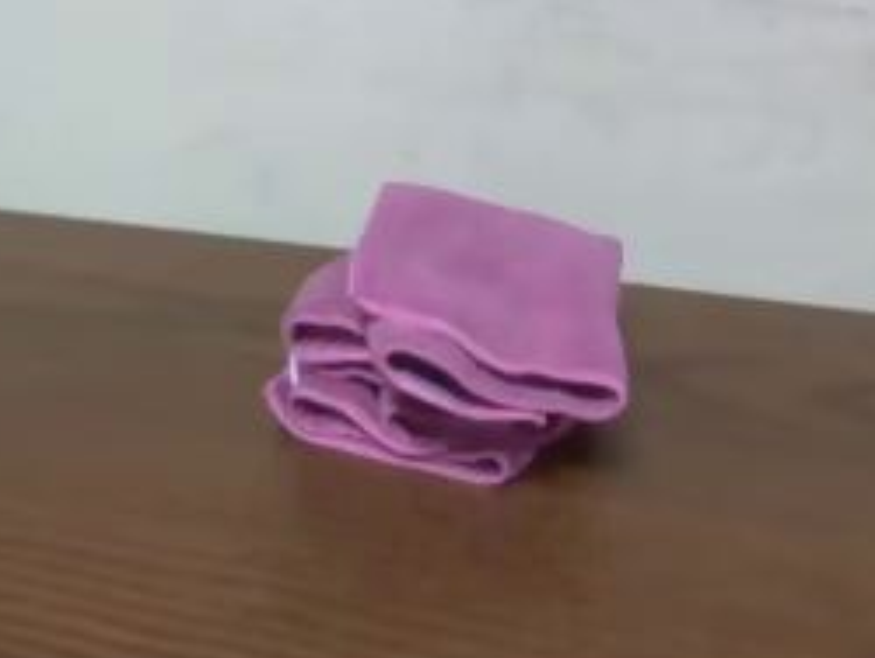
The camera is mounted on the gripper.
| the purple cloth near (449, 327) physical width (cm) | 13.3 |
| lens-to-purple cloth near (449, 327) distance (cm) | 41.3 |
